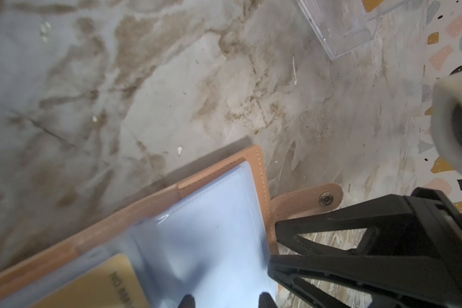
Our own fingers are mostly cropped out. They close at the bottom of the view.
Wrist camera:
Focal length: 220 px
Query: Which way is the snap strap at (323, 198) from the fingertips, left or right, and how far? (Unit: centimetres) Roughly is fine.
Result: That's 7 cm to the right.
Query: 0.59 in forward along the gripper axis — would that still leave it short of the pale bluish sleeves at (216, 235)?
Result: Yes.
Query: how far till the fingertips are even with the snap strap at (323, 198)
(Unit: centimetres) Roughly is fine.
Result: 7 cm from the fingertips.
